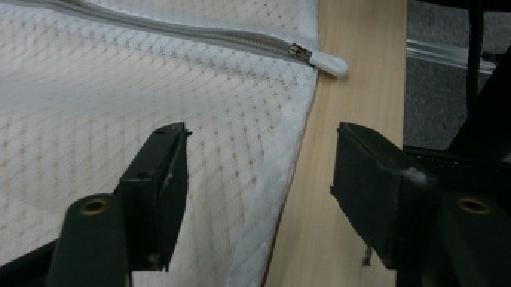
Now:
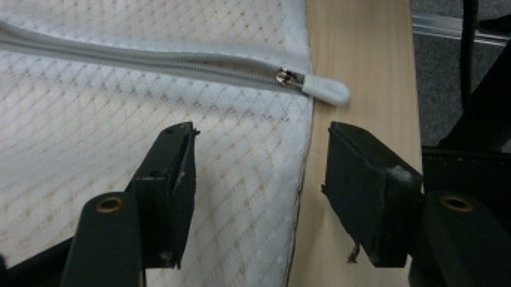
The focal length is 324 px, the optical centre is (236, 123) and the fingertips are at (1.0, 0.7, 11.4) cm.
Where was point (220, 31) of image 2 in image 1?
[246, 17]
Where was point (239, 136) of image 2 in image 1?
[256, 92]
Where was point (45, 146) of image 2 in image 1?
[100, 89]
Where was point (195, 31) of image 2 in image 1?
[226, 16]
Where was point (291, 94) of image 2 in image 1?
[301, 64]
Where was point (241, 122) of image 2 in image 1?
[258, 83]
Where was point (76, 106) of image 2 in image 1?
[127, 62]
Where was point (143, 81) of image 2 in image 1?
[182, 47]
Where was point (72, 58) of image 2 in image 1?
[127, 26]
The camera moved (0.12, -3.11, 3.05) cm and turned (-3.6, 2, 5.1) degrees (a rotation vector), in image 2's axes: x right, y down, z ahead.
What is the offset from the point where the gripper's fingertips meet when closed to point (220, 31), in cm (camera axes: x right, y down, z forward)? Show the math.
Match in image 1: (246, 17)
Lens distortion: small
Corrected for the turn = (246, 17) rotated by (3.6, -2, -5.1) degrees = (224, -6)
Disparity in y = -6 - 31 = -37 px
Pixels from centre = -6 - 123 = -129 px
Depth = (focal length * move down - pixels from centre * move ahead) / disparity = (324 * (-3.11) - (-129) * 3.05) / (-37) = (-1007.64 - (-393.45)) / (-37) = -614.19 / (-37) = 16.6 cm
Right of the camera = (x - centre x) * depth / focal length = (220 - 236) * 16.6 / 324 = -0.8 cm
Down from the camera = (y - centre y) * depth / focal length = (31 - 123) * 16.6 / 324 = -4.7 cm
From the fingertips = (right, down, depth) - fingertips = (-0.8, -4.7, 16.6) - (1.0, 0.7, 11.4) = (-1.8, -5.4, 5.2) cm
Would the fingertips close on that exact spot? no
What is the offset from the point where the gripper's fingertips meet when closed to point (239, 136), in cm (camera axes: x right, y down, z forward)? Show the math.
Match in image 1: (256, 92)
Lens distortion: small
Corrected for the turn = (256, 92) rotated by (3.6, -2, -5.1) degrees = (241, 70)
Disparity in y = 70 - 136 = -66 px
Pixels from centre = 70 - 123 = -53 px
Depth = (focal length * move down - pixels from centre * move ahead) / disparity = (324 * (-3.11) - (-53) * 3.05) / (-66) = (-1007.64 - (-161.65)) / (-66) = -845.99 / (-66) = 12.8 cm
Right of the camera = (x - centre x) * depth / focal length = (239 - 236) * 12.8 / 324 = 0.1 cm
Down from the camera = (y - centre y) * depth / focal length = (136 - 123) * 12.8 / 324 = 0.5 cm
From the fingertips = (right, down, depth) - fingertips = (0.1, 0.5, 12.8) - (1.0, 0.7, 11.4) = (-0.9, -0.2, 1.4) cm
Would the fingertips close on that exact spot? maybe
